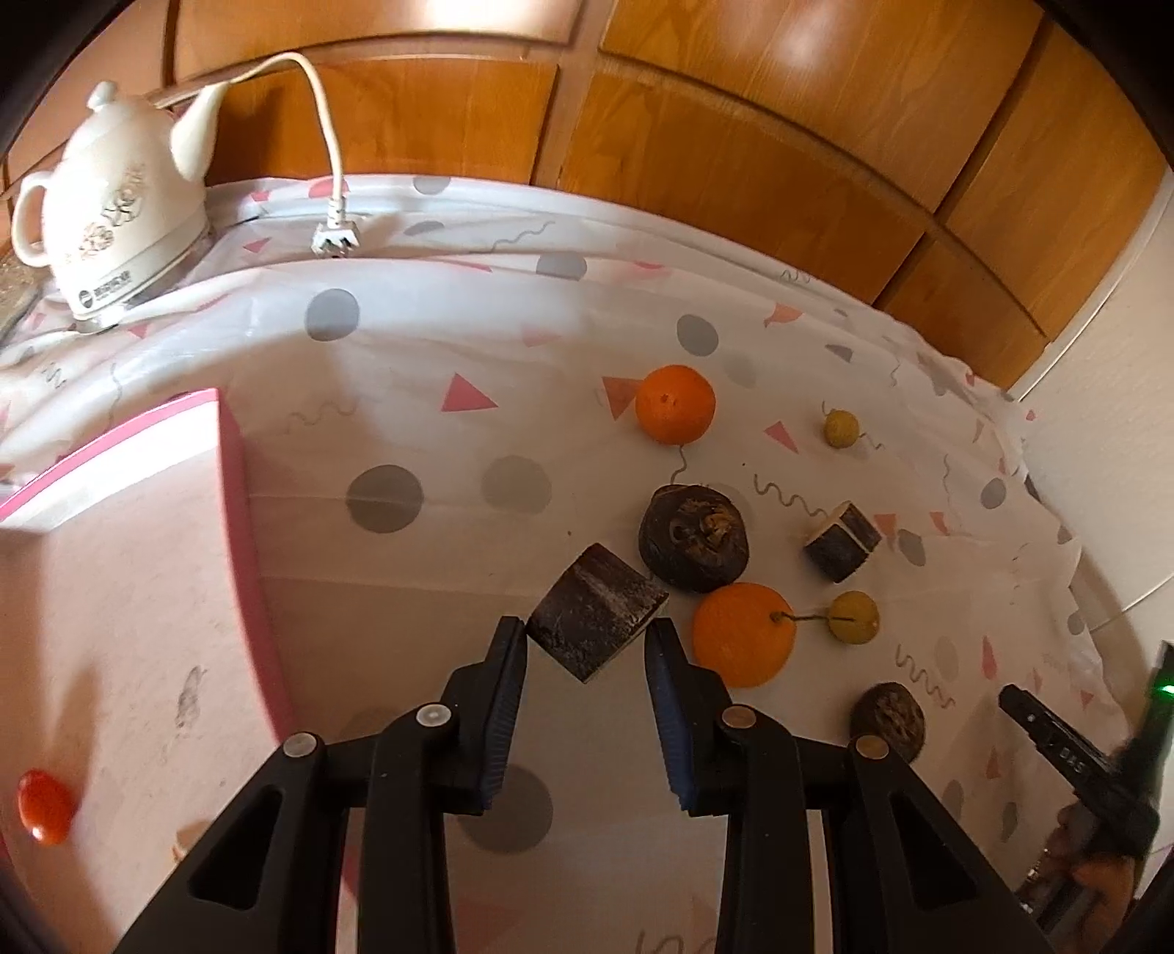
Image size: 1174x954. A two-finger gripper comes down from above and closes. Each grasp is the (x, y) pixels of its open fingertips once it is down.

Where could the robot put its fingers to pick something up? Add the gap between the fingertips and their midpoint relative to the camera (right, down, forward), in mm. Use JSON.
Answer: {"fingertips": [[619, 390], [713, 448]], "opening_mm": 55, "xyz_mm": [41, -46, 218]}

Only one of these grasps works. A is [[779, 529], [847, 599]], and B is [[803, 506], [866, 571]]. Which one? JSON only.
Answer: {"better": "B", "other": "slips"}

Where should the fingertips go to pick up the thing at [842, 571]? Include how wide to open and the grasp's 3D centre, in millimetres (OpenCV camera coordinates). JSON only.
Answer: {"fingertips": [[799, 509], [861, 588]], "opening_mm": 54, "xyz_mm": [128, 19, 207]}

